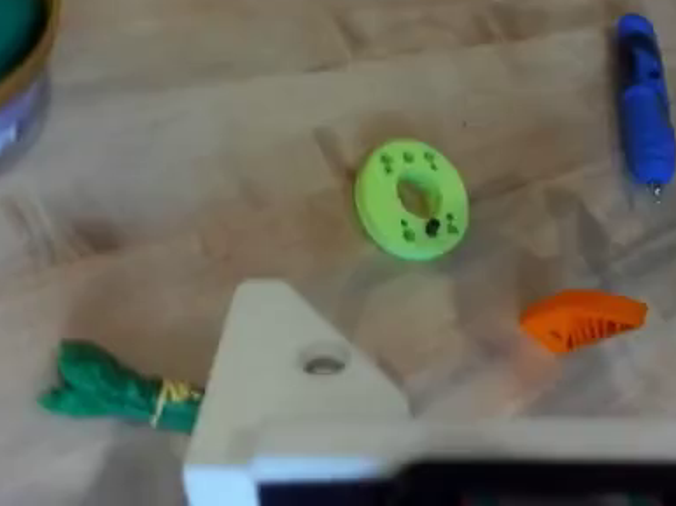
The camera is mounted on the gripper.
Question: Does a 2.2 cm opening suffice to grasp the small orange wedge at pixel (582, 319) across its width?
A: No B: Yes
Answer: A

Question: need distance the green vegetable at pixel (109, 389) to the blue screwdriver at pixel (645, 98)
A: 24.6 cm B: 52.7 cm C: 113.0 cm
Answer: B

